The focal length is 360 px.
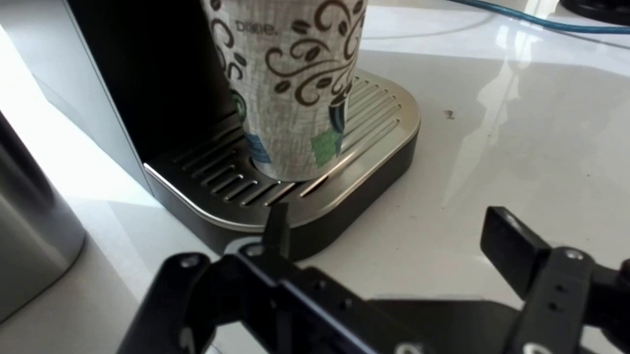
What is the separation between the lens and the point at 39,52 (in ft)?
0.894

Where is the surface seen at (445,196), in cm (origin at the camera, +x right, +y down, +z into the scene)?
(9.6, 1.4, 27.1)

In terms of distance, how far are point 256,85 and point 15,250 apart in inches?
6.17

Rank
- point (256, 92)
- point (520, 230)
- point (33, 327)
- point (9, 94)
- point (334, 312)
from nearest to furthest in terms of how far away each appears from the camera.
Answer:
point (334, 312)
point (520, 230)
point (256, 92)
point (33, 327)
point (9, 94)

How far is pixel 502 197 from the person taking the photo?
269 millimetres

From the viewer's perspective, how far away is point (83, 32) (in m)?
0.178

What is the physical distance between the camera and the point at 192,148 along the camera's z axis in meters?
0.247

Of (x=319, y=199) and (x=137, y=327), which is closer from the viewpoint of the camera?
(x=137, y=327)

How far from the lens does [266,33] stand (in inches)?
5.97

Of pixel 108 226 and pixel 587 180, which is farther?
pixel 587 180

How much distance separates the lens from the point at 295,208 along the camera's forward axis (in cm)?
21.0

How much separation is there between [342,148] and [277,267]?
0.505 ft

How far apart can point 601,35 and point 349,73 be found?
0.485 meters

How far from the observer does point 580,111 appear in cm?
35.2

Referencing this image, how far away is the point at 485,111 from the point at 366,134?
16.1 centimetres

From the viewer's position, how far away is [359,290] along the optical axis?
216 mm

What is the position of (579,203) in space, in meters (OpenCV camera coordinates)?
(0.191, 0.018, 0.264)

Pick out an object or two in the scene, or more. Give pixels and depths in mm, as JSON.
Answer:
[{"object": "coffee maker", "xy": [379, 132], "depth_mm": 263}, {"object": "cup", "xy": [296, 93], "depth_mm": 174}]
